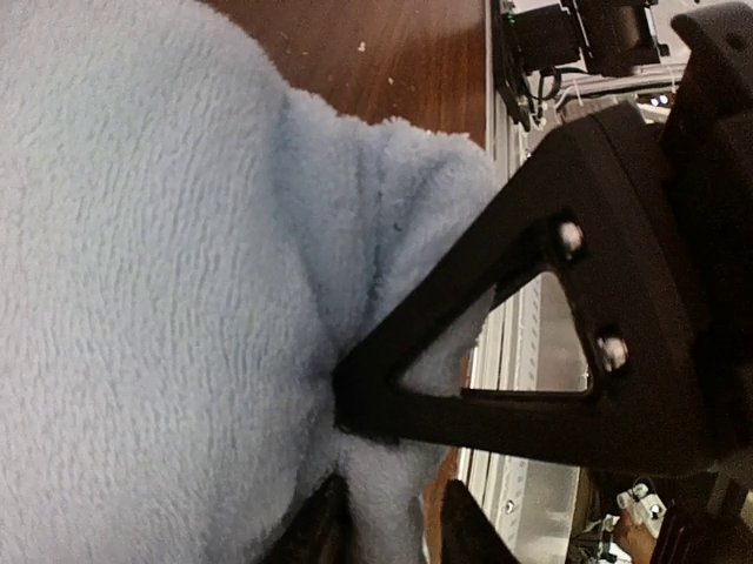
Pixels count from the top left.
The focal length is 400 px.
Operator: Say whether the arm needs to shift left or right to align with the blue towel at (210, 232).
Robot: Left, as far as I can tell.
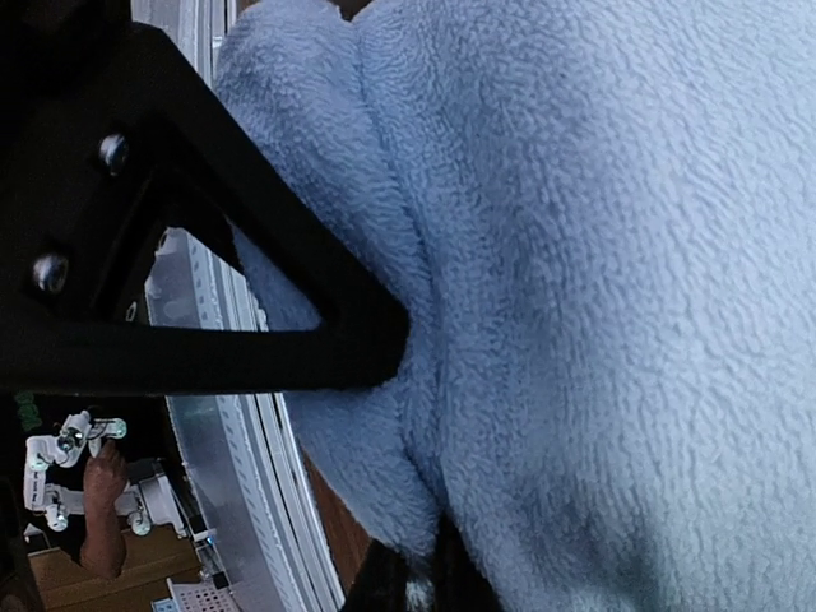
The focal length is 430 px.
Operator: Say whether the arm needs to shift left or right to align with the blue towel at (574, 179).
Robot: Right, as far as I can tell.
